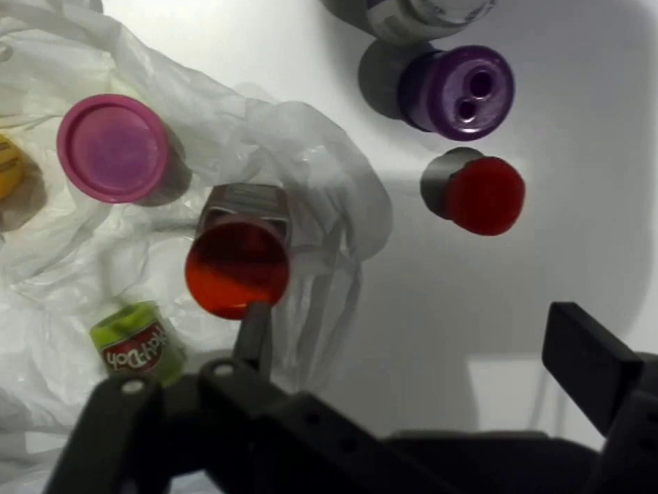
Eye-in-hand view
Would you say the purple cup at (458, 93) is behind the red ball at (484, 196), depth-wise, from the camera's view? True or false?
false
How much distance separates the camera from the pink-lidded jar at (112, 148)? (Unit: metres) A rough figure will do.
The pink-lidded jar at (112, 148) sits about 0.24 m away.
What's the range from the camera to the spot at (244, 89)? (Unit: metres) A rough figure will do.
Looks like 0.29 m.
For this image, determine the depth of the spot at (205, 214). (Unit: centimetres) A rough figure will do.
The depth is 23 cm.
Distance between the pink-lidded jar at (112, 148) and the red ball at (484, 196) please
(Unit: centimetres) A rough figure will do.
It's about 20 cm.
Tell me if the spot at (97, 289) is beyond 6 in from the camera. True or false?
true
